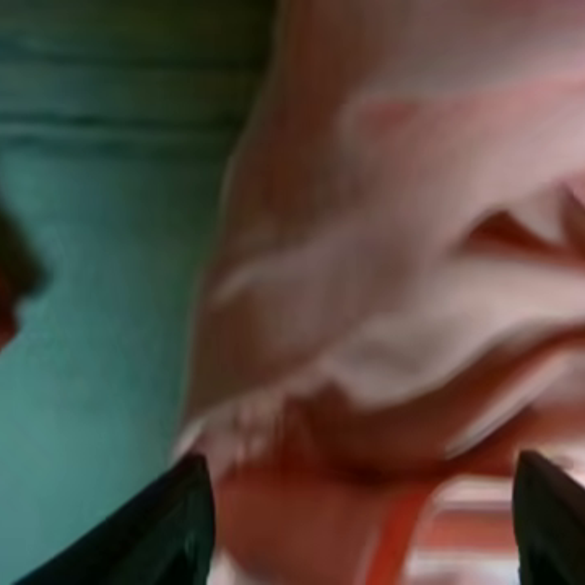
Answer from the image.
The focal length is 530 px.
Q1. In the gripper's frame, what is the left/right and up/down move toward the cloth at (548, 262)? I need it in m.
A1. 0.030 meters to the right, then 0.039 meters up

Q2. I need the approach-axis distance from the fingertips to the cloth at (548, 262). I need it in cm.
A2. 0.9 centimeters

